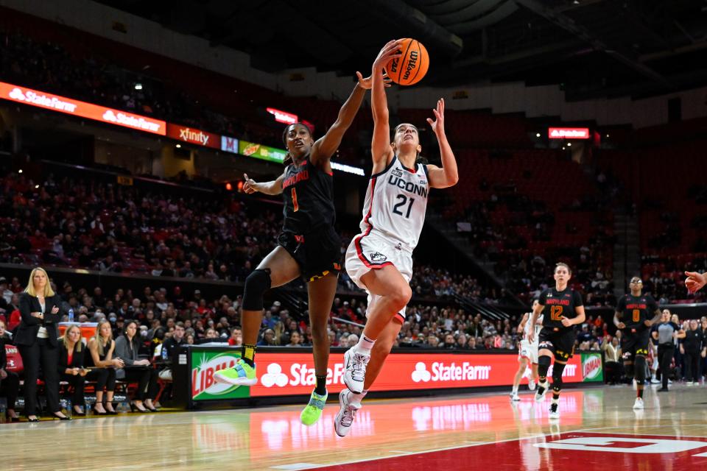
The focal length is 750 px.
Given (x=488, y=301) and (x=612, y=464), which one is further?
(x=488, y=301)

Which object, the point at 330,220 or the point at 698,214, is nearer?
the point at 330,220

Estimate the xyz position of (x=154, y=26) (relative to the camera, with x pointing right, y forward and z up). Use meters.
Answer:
(-8.94, 33.69, 9.41)

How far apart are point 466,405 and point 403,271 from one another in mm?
8249

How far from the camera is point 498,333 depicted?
27438mm

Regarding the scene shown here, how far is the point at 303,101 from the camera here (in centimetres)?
3847

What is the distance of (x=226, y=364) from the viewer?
44.7ft

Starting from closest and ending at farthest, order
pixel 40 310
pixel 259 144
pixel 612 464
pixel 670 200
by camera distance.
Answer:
1. pixel 612 464
2. pixel 40 310
3. pixel 259 144
4. pixel 670 200

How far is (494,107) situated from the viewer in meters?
41.4

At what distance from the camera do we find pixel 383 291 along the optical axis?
616cm

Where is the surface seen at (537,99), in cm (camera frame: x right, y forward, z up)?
(1024, 4166, 754)

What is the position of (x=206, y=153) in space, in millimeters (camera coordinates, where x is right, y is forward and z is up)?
(-6528, 33344, 3649)

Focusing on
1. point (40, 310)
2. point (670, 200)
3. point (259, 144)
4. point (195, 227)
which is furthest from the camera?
point (670, 200)

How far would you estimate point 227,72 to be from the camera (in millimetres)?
36406

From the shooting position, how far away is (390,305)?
6117mm

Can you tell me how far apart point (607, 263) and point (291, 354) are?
1015 inches

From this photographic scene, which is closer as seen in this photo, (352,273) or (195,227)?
(352,273)

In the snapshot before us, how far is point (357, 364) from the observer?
6.21 meters

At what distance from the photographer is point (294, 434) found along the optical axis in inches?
334

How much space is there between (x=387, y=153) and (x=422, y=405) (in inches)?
335

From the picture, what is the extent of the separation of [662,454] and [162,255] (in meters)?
19.7

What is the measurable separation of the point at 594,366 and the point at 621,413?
40.5 feet

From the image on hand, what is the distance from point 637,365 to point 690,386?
10048 mm
